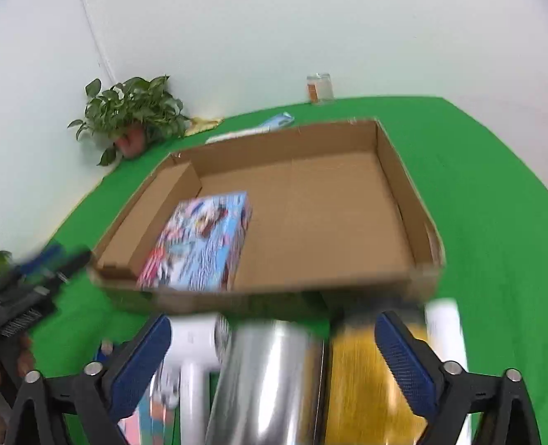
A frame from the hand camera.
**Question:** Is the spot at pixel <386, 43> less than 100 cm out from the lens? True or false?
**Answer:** true

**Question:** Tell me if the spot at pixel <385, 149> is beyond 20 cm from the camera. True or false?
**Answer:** true

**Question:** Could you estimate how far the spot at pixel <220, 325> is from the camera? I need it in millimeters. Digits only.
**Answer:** 216

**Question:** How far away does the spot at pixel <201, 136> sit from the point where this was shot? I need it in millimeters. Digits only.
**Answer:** 796

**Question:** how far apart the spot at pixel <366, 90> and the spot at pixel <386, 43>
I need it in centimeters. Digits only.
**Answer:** 19.1

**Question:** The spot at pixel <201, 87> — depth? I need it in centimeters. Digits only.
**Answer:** 81.7

